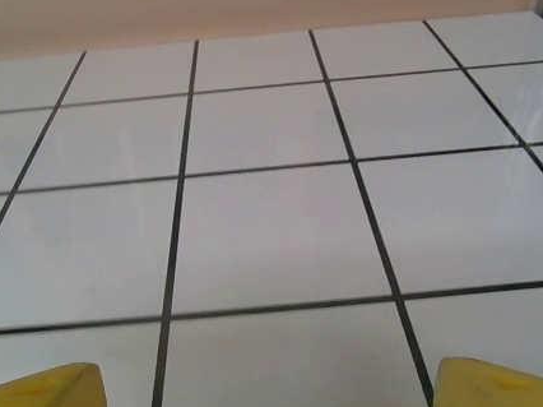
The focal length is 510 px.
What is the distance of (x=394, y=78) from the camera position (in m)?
0.366

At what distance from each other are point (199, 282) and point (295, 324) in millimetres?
50

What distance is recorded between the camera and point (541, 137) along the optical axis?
0.301 m

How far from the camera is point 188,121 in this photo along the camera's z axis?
339 millimetres

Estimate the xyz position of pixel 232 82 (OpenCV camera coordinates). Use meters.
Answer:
(-0.029, -0.091, 0.379)

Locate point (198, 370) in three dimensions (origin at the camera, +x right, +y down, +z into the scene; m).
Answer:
(-0.029, 0.065, 0.196)

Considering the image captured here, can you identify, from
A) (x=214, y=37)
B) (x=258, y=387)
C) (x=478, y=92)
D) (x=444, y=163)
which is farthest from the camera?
(x=214, y=37)

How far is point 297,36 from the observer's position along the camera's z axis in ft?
1.428

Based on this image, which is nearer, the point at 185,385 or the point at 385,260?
the point at 185,385

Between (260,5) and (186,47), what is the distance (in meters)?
0.085

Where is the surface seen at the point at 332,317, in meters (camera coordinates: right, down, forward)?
(0.025, 0.047, 0.211)

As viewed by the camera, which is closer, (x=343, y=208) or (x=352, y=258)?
(x=352, y=258)

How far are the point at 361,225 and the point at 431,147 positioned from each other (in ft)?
0.267

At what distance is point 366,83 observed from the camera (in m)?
0.364

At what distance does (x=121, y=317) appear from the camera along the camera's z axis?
0.714 ft

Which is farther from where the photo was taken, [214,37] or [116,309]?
[214,37]

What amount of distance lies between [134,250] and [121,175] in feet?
0.217

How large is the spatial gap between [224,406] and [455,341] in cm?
9.3

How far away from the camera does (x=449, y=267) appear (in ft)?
0.750

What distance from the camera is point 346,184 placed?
0.278 meters

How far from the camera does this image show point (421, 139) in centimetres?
30.6

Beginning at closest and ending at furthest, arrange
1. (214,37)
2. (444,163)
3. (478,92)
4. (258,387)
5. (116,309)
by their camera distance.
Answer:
(258,387) → (116,309) → (444,163) → (478,92) → (214,37)

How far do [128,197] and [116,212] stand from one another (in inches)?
0.53
